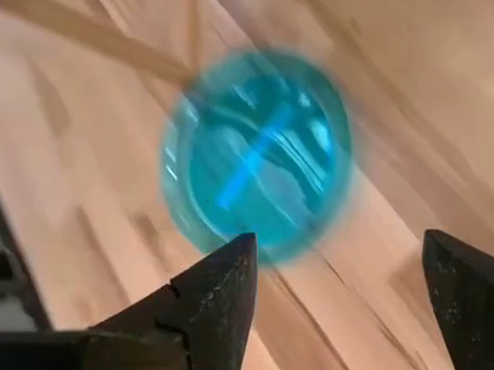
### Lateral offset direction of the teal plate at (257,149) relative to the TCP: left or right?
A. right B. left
B

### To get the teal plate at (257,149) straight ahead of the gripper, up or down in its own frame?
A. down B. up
A

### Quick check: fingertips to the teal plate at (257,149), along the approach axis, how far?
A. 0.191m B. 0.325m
A

